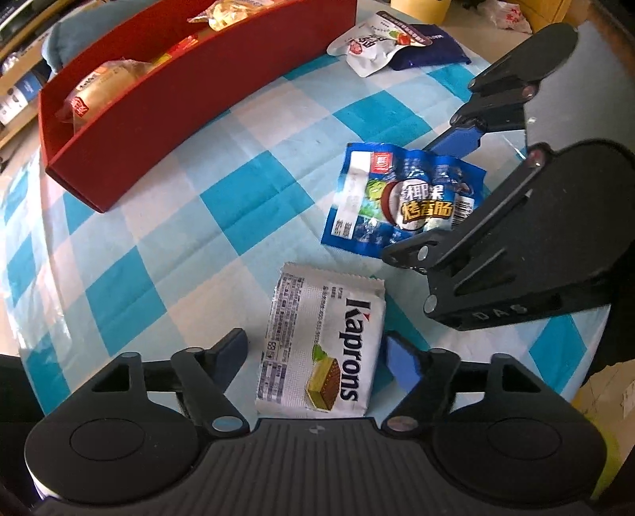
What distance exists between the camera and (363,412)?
0.130m

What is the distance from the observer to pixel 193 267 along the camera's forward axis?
0.166m

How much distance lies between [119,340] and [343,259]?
150 millimetres

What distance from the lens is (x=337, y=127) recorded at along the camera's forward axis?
193 mm

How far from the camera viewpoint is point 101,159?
14.6cm

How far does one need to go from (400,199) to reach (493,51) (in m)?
0.310

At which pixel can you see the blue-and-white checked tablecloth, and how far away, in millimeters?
(254, 199), 177 millimeters

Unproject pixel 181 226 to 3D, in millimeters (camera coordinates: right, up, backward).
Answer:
(-86, 27, -174)

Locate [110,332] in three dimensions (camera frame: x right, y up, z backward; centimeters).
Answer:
(-13.5, -4.2, -15.5)

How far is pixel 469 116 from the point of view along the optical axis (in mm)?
123

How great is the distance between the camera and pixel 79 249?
6.74 inches

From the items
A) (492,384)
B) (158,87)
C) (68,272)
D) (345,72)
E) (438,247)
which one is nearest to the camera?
(492,384)

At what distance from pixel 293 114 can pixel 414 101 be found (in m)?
0.098

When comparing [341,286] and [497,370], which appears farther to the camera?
[341,286]

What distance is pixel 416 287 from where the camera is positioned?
0.163 meters

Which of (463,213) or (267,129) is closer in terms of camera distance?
(463,213)

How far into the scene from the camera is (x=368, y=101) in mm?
201

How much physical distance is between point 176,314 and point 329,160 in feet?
0.445
